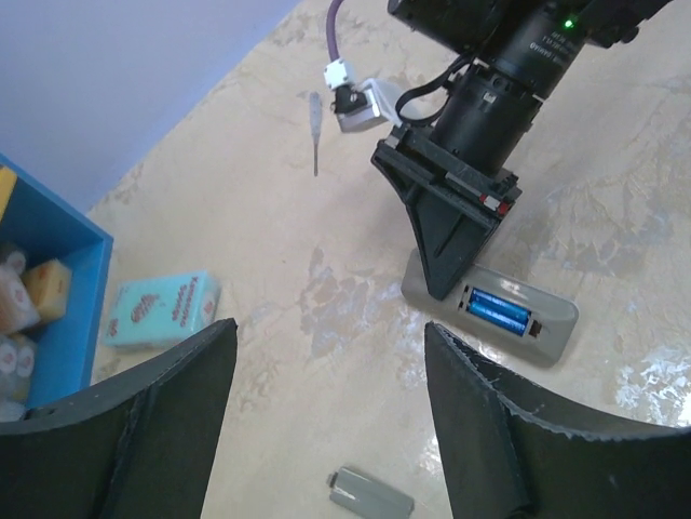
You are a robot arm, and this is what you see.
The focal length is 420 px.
Operator: How far forward until the jaws are level with the point located at column 314, row 132? (in millimetres)
Robot: 391 millimetres
Operator: What's the left-right separation from the fingertips to the small grey battery cover located at column 370, row 492? (in millimetres)
Robot: right by 21 millimetres
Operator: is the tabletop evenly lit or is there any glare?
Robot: there's some glare, with bright shiny patches toward the lower right of the table.
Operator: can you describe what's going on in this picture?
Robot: a black robot arm is reaching down to a grey remote-like device on a worn, pale tabletop, with its battery compartment open. a small screwdriver, a grey cover piece and a light teal package lie around it, and there's a blue box of items on the left. two dark gripper fingers stick into the view from the bottom.
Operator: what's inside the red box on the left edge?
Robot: the box is actually blue, and it holds some yellowish and pale items.
